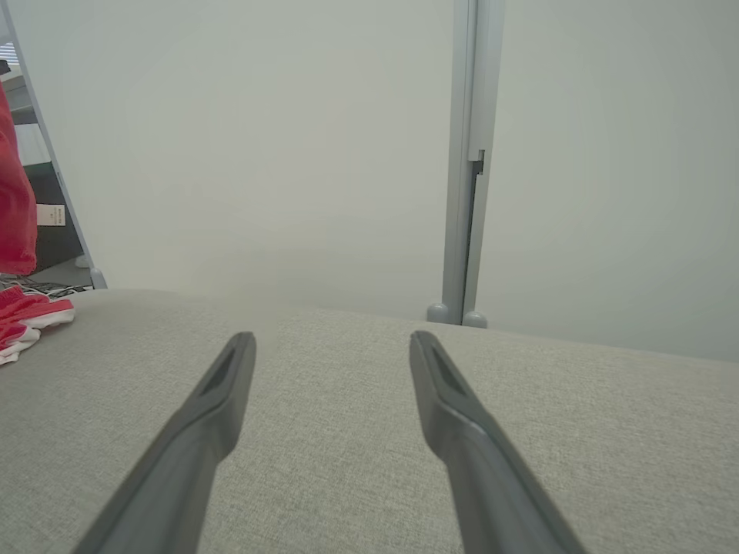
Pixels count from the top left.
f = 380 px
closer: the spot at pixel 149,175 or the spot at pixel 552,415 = The spot at pixel 552,415.
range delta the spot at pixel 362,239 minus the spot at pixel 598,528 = 53 cm.
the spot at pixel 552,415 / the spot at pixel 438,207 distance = 44 cm.
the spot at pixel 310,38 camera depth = 61 cm.
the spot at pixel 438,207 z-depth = 64 cm.
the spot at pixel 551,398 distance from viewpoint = 26 cm.
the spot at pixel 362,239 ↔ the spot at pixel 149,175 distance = 51 cm.
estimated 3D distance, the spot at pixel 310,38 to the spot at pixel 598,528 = 68 cm.
